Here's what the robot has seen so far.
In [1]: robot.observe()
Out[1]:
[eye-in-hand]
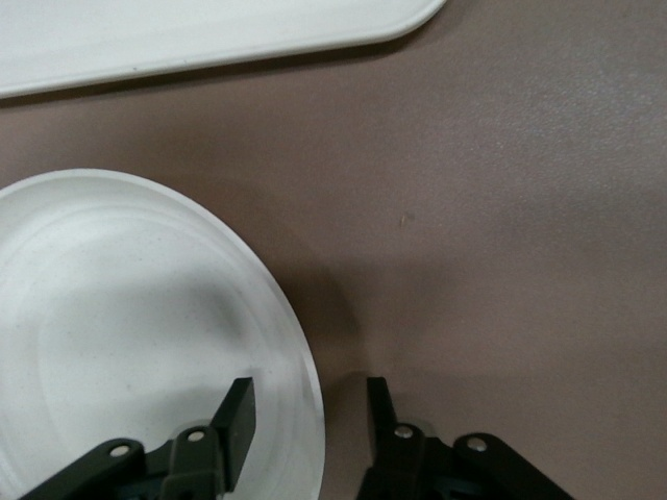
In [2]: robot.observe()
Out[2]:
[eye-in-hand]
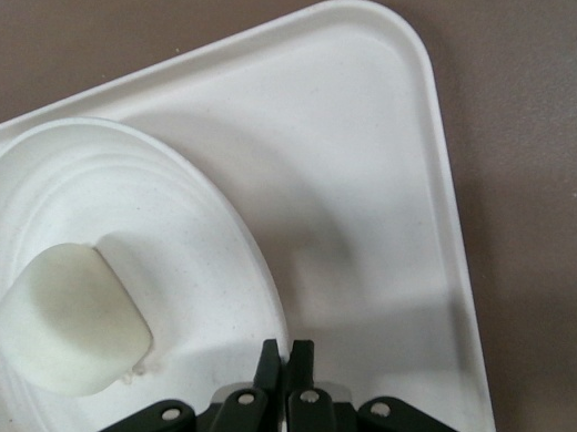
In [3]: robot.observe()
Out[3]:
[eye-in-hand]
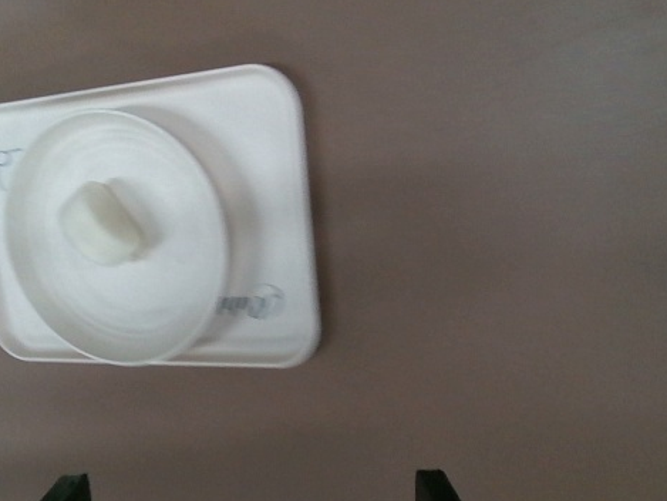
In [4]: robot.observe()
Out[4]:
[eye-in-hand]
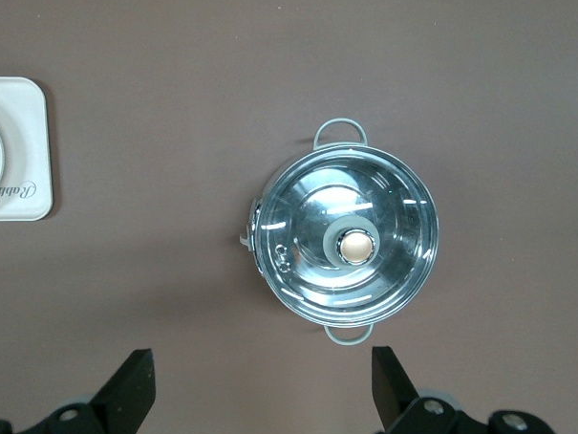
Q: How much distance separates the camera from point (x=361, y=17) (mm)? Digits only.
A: 576
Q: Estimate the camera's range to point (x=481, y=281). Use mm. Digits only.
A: 631
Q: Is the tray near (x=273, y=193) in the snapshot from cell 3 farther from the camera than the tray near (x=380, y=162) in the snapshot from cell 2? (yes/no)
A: yes
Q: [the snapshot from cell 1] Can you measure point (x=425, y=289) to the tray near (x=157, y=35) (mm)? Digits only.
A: 154
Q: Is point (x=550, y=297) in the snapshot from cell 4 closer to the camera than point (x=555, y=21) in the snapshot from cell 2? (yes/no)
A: no
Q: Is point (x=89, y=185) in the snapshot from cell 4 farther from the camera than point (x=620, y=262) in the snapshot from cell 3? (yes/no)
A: yes
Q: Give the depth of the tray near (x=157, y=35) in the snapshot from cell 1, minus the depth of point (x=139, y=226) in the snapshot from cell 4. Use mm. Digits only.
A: -430
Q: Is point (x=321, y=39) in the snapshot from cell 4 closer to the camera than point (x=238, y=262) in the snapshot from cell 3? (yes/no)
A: no
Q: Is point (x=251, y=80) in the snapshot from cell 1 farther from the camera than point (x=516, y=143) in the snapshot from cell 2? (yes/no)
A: yes
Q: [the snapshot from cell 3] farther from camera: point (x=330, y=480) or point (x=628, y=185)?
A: point (x=330, y=480)
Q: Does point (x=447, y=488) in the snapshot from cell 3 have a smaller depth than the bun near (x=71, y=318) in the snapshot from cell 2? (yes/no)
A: yes
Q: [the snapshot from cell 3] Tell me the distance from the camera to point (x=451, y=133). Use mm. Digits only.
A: 363
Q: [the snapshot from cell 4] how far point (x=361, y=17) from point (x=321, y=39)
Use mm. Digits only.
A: 71
